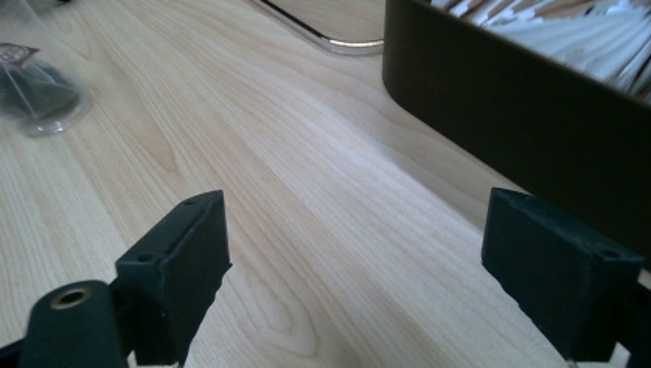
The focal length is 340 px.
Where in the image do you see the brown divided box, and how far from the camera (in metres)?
(527, 114), 0.132 metres

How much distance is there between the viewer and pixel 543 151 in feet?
0.44

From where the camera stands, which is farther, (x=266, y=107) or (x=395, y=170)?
(x=266, y=107)

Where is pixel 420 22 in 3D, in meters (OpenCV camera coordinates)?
(0.041, -0.070, 0.146)

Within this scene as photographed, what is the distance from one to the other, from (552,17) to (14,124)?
31.1 centimetres

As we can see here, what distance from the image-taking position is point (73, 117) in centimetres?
21.0

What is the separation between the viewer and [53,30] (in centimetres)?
27.5

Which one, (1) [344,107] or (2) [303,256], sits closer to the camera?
(2) [303,256]

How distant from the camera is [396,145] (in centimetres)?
17.8

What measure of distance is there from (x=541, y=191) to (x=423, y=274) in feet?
0.21

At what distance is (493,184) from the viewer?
0.527ft

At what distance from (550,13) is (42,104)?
0.935 feet

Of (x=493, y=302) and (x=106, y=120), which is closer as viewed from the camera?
(x=493, y=302)

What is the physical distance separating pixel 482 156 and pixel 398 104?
0.06 meters

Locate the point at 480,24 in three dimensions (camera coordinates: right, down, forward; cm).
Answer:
(8.0, -8.3, 17.3)

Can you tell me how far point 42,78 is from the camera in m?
0.20

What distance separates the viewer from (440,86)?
0.16 meters

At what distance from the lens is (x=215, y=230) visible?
88 mm
